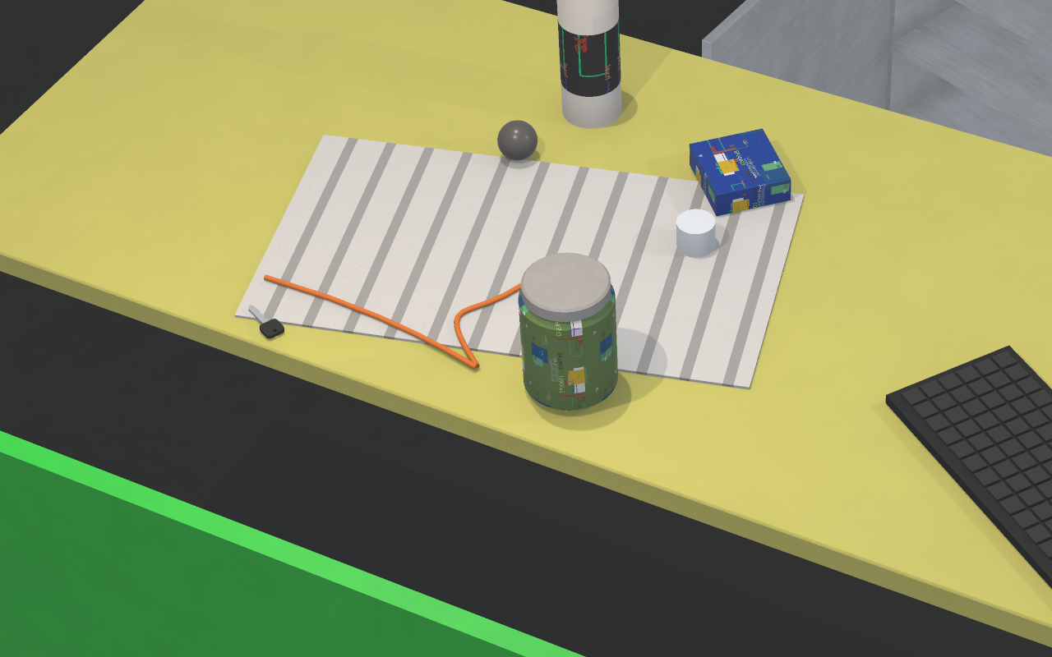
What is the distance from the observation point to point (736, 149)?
2651 mm

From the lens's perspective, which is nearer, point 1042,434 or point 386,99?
point 1042,434

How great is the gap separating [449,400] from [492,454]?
1.270m

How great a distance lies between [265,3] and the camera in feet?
9.582

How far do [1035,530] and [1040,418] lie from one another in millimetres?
135

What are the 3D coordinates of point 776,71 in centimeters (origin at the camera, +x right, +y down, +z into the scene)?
(31.4, -32.2, 343.2)

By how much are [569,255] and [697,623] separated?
1.176m

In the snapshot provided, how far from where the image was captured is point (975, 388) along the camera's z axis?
2.410 m

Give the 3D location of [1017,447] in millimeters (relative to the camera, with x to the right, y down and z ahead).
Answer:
(423, 102, 2354)

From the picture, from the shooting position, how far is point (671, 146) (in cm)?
270.8

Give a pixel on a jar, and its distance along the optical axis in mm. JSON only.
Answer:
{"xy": [568, 332], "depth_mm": 2362}

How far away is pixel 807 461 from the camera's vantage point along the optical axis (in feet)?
7.797

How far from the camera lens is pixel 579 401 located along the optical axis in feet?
7.936

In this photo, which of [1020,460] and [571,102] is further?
[571,102]

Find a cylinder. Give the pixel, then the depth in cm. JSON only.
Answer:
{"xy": [695, 233], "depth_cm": 255.9}

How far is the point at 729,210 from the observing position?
2.620 m

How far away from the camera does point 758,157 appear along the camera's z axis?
2641 mm

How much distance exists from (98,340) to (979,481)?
1.892 metres

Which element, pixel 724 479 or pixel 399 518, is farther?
pixel 399 518
